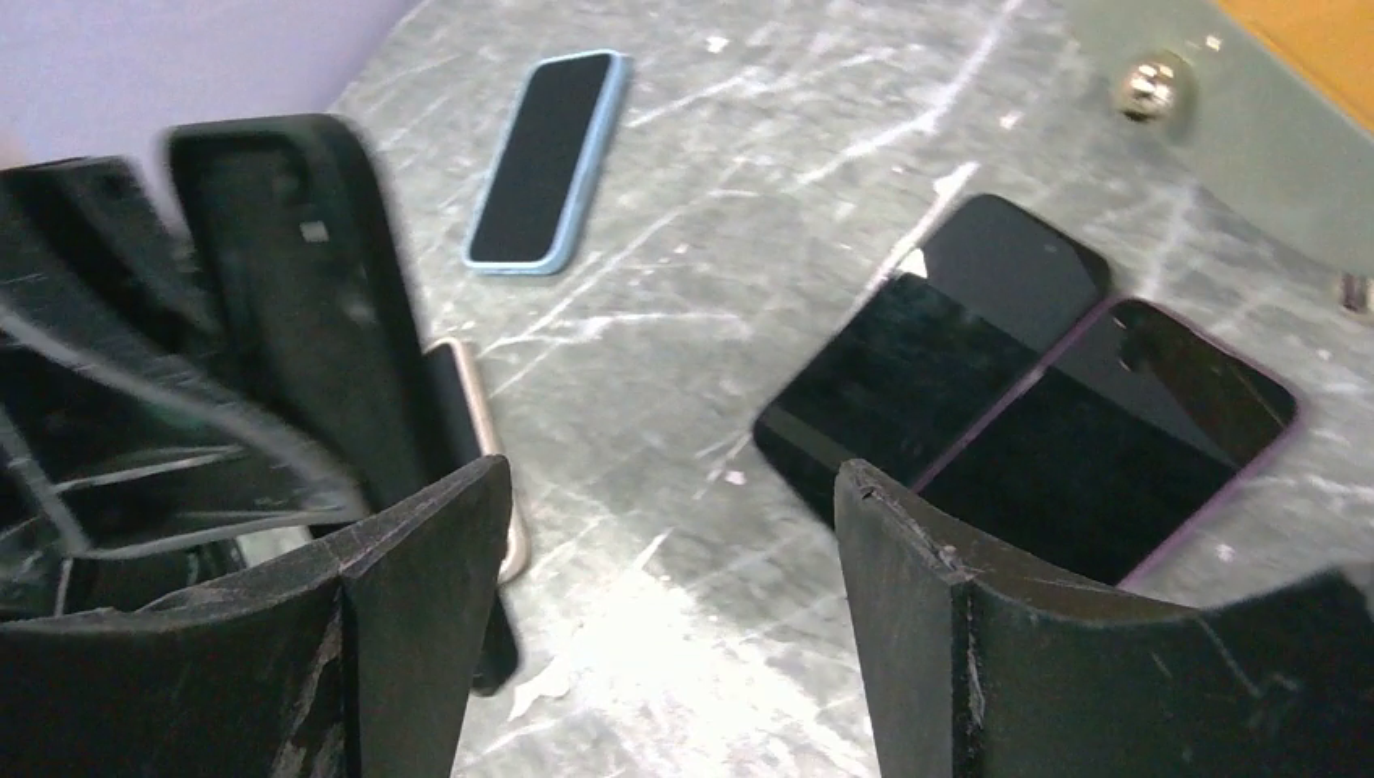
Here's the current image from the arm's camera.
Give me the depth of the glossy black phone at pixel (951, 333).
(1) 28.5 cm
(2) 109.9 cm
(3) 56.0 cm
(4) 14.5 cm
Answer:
1
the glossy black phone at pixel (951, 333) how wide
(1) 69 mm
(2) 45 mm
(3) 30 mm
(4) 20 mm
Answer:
1
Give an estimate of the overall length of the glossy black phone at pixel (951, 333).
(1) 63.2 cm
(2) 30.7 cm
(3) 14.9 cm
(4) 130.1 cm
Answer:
3
